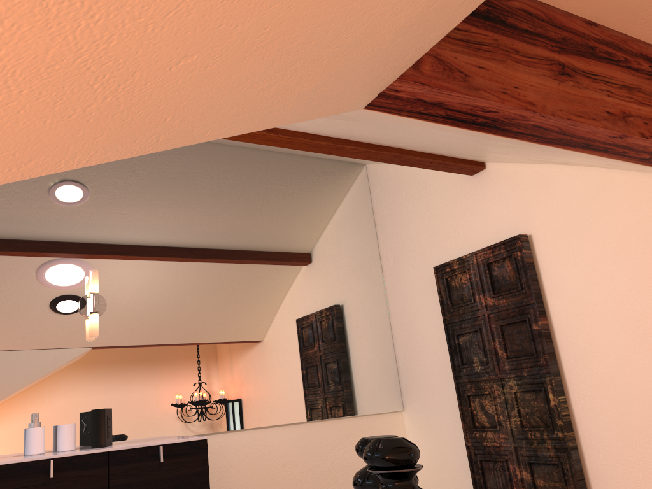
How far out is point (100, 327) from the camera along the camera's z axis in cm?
276

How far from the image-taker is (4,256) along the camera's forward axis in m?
2.65

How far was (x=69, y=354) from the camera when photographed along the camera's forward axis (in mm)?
2661

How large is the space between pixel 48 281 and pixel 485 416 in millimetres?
2240

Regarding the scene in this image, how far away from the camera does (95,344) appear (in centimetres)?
273

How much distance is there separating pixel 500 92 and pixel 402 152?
142 centimetres

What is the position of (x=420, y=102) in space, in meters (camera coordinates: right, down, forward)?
(0.21, -0.36, 1.23)

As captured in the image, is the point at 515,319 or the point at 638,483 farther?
the point at 515,319

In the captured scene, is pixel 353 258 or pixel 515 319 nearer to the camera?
pixel 515 319

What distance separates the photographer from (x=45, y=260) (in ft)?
8.96

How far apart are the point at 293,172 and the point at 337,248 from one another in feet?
1.84

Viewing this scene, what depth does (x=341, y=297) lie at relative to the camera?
138 inches

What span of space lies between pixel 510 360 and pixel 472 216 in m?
0.80

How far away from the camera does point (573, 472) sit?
2398mm

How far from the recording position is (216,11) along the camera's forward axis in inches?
18.2

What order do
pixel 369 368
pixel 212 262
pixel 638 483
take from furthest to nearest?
pixel 369 368 > pixel 212 262 > pixel 638 483

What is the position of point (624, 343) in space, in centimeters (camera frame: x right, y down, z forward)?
(120, 31, 227)

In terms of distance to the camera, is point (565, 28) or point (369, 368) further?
point (369, 368)

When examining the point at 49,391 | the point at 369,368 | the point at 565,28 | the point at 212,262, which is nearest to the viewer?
the point at 565,28

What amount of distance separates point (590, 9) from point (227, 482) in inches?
101

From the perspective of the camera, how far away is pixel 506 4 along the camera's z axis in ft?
4.68

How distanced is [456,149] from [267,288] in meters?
1.37

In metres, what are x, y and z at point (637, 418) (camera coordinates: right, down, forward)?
(1.23, 0.60, 2.22)
